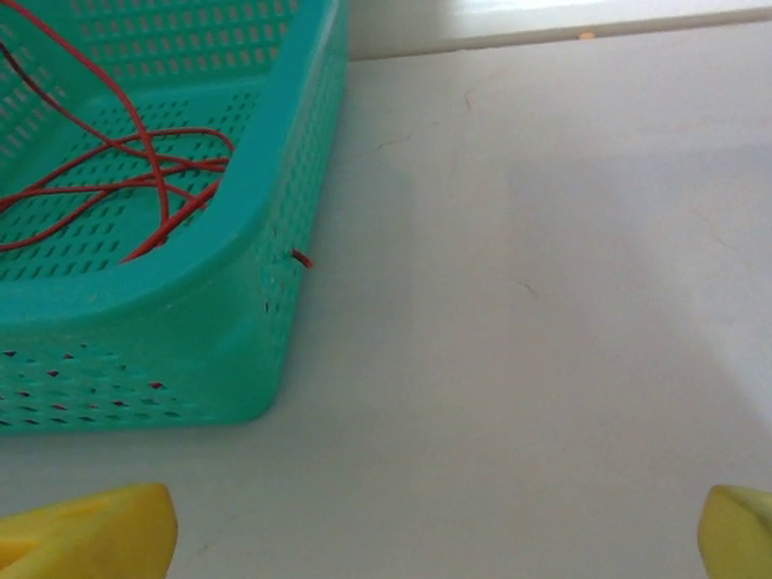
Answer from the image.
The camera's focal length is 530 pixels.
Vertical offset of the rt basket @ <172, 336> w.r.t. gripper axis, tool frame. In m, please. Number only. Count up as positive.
0.011
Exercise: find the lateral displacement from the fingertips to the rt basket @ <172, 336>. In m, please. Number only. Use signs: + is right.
-0.065
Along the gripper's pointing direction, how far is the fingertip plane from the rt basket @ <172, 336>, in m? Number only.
0.046
